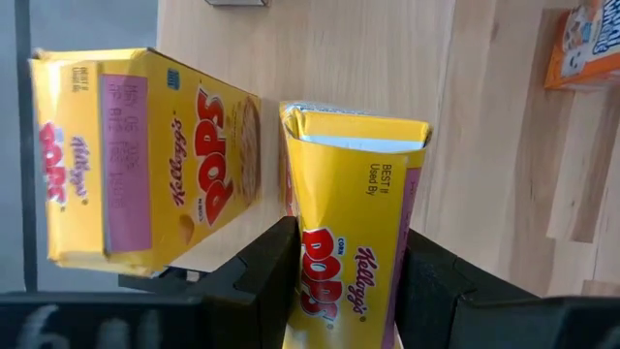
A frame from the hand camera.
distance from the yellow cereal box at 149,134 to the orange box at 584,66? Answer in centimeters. About 33.0 centimeters.
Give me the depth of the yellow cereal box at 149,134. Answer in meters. The yellow cereal box at 149,134 sits about 0.097 meters away.
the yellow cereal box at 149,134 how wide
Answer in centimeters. About 6.9 centimeters across.
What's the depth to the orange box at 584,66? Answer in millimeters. 258 millimeters or so.
